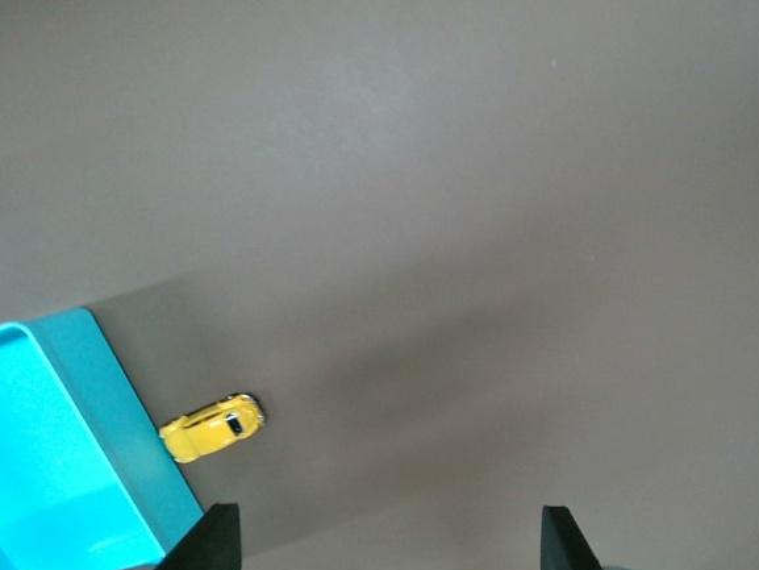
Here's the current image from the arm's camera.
[request] is the yellow beetle car too wide for a gripper opening of 100 mm?
[reply] nope
[request] In terms of the image's left and right, which way does the teal bin located at (97, 500) go to reach the yellow beetle car?
[reply] right
